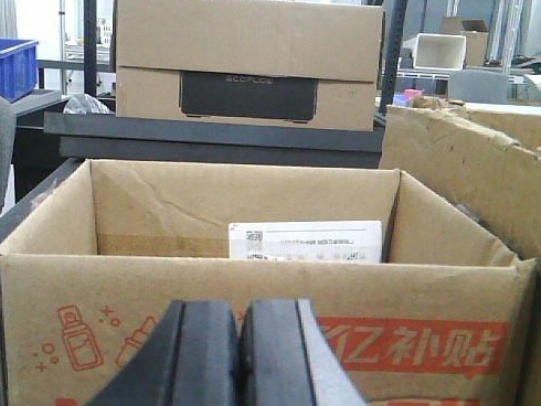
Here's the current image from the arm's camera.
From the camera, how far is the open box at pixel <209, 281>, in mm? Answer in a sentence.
The distance between the lens and the open box at pixel <209, 281> is 208 millimeters.
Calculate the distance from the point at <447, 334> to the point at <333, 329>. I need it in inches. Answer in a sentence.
The 3D distance between the point at <447, 334> and the point at <333, 329> comes to 1.8 inches.
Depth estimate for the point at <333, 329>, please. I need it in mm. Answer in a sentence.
The point at <333, 329> lies at roughly 219 millimeters from the camera.
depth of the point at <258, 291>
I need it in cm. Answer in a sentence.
In camera coordinates, the point at <258, 291> has a depth of 21.4 centimeters.
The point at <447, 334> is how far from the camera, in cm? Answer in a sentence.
The range from the camera to the point at <447, 334> is 22.5 centimeters.
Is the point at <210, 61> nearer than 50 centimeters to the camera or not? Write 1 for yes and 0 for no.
0
